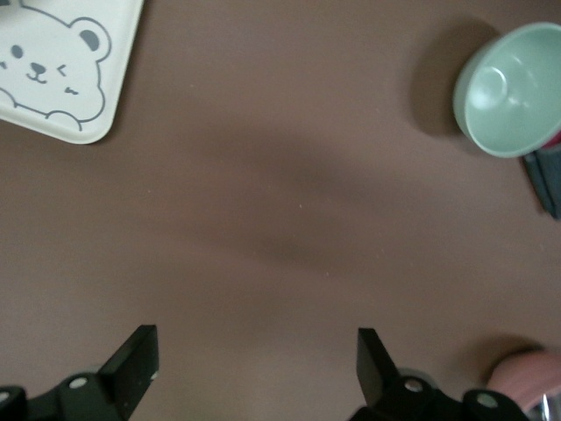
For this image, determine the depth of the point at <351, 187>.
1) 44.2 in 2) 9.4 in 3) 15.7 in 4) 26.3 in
3
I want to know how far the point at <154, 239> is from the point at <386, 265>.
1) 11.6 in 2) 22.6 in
1
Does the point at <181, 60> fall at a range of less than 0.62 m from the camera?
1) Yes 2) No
1
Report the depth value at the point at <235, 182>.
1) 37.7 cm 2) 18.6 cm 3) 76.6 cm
1
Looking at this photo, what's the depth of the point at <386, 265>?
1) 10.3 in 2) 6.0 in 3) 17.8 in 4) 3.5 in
3
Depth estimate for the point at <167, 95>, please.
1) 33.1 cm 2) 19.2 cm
1
